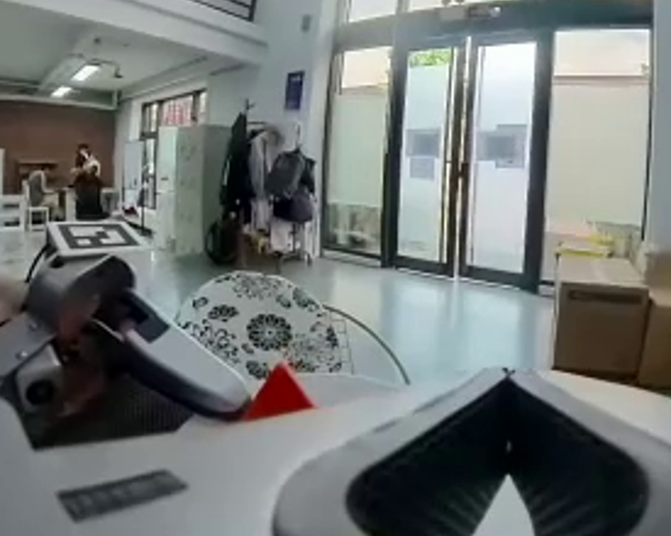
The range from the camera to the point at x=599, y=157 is 228 cm.
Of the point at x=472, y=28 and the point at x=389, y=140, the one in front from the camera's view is the point at x=472, y=28.
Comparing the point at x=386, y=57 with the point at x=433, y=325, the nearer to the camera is the point at x=433, y=325.
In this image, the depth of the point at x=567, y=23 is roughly 215 cm.
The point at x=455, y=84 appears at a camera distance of 302 cm.
